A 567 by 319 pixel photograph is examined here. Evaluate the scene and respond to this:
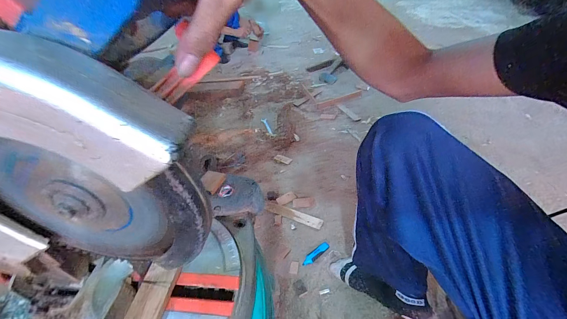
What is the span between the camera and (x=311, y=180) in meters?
1.043

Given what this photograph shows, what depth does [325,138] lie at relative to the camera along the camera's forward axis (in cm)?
125.7

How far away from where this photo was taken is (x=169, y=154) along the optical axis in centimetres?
13.3

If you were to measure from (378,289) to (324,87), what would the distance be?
1.254 metres

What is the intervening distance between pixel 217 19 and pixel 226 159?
3.404 ft

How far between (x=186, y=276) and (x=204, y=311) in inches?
1.77

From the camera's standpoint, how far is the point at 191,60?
0.180 meters

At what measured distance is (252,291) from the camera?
309mm

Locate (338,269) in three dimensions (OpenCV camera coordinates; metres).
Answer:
(0.155, 0.311, 0.730)

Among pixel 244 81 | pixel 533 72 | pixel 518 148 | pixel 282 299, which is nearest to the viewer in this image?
pixel 533 72

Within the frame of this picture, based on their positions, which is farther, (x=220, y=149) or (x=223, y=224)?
(x=220, y=149)

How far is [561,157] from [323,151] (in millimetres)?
847

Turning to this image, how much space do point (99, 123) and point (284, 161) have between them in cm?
102.5

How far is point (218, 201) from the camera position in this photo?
0.389 m

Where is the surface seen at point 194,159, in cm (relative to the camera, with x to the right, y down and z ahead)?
(-38.5, -0.1, 111.7)

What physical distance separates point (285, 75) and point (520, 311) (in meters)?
1.711

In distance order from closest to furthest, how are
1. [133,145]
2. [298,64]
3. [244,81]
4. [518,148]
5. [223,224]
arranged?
1. [133,145]
2. [223,224]
3. [518,148]
4. [244,81]
5. [298,64]

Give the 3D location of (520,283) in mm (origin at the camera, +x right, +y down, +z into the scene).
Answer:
(309, 162, 338)

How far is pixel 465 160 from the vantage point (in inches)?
15.48

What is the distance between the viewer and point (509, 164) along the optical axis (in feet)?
3.203

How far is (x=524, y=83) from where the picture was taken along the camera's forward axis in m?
0.268

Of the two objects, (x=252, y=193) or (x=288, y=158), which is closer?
(x=252, y=193)

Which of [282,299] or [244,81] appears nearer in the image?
[282,299]
